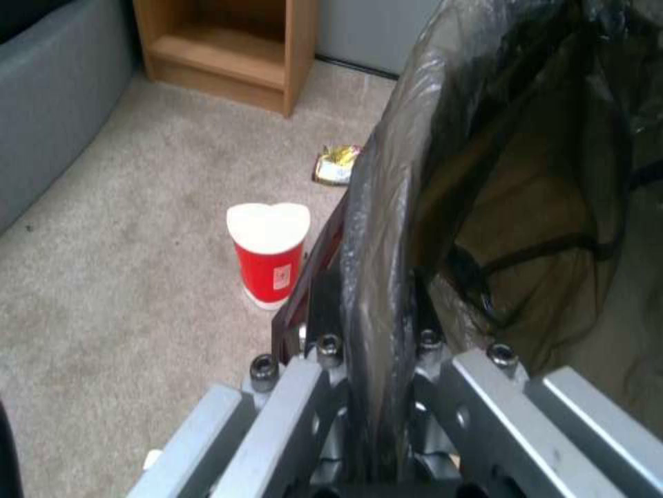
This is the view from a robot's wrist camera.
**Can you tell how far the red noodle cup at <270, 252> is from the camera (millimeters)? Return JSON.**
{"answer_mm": 492}

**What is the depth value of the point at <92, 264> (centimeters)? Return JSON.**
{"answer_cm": 55.9}

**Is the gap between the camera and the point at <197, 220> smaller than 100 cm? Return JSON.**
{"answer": true}

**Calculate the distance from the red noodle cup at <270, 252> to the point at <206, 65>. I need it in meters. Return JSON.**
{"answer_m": 0.575}

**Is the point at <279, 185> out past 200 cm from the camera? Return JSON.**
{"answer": false}

